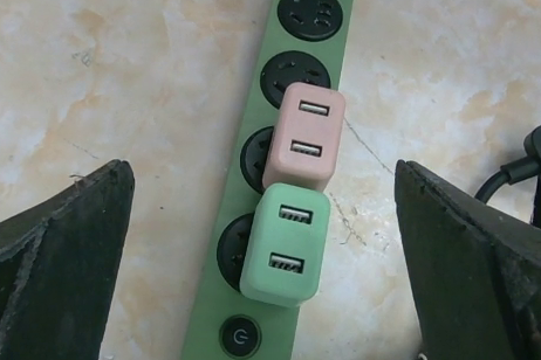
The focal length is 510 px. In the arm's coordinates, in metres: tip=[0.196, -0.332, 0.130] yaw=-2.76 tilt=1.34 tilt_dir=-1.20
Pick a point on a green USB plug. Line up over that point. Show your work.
Green USB plug: pixel (283, 261)
Going straight down, the gripper lands at: (255, 213)
Offset right in the image ≈ 0.010 m
Offset up in the image ≈ -0.017 m
Image right, in the arm's axes = (cos(yaw), sin(yaw)) = (cos(-2.76), sin(-2.76)) = (-0.928, -0.372)
Image up, in the arm's axes = (-sin(yaw), cos(yaw)) = (0.372, -0.928)
Move = offset right × image right + offset up × image up = 0.010 × (-0.928, -0.372) + (-0.017) × (0.372, -0.928) = (-0.016, 0.012) m
Target = tip + move = (0.196, -0.332) + (-0.016, 0.012) = (0.180, -0.320) m
Distance to move = √((-0.016)² + 0.012²) = 0.02000 m
Already lined up (within 0.02 m)? 0.02000 ≥ 0.02, so no
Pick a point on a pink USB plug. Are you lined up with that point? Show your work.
Pink USB plug: pixel (300, 166)
Going straight down, the gripper lands at: (255, 213)
Offset right in the image ≈ 0.017 m
Offset up in the image ≈ 0.018 m
Image right, in the arm's axes = (cos(yaw), sin(yaw)) = (cos(-2.76), sin(-2.76)) = (-0.928, -0.372)
Image up, in the arm's axes = (-sin(yaw), cos(yaw)) = (0.372, -0.928)
Move = offset right × image right + offset up × image up = 0.017 × (-0.928, -0.372) + 0.018 × (0.372, -0.928) = (-0.009, -0.023) m
Target = tip + move = (0.196, -0.332) + (-0.009, -0.023) = (0.187, -0.355) m
Distance to move = √((-0.009)² + (-0.023)²) = 0.025 m
Lined up (within 0.02 m)? 0.025 ≥ 0.02, so no
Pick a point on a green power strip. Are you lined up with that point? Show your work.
Green power strip: pixel (241, 330)
Going straight down, the gripper lands at: (255, 213)
Offset right in the image ≈ -0.003 m
Offset up in the image ≈ -0.038 m
Image right, in the arm's axes = (cos(yaw), sin(yaw)) = (cos(-2.76), sin(-2.76)) = (-0.928, -0.372)
Image up, in the arm's axes = (-sin(yaw), cos(yaw)) = (0.372, -0.928)
Move = offset right × image right + offset up × image up = -0.003 × (-0.928, -0.372) + (-0.038) × (0.372, -0.928) = (-0.011, 0.036) m
Target = tip + move = (0.196, -0.332) + (-0.011, 0.036) = (0.185, -0.296) m
Distance to move = √((-0.011)² + 0.036²) = 0.038 m
Lined up (within 0.02 m)? 0.038 ≥ 0.02, so no
